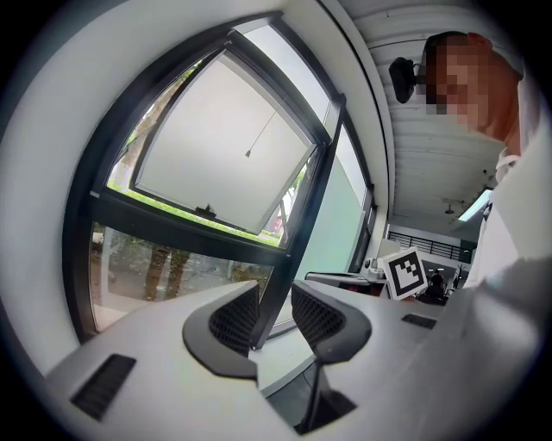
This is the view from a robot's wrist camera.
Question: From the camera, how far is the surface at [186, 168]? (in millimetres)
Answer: 545

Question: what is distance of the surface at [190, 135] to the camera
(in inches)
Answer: 19.0

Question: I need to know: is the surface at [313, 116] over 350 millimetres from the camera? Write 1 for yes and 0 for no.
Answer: 1

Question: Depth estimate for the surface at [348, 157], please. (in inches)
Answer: 52.8

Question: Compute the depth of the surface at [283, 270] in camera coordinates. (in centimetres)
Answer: 72.5

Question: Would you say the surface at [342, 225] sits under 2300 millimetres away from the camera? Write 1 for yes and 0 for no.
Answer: 1

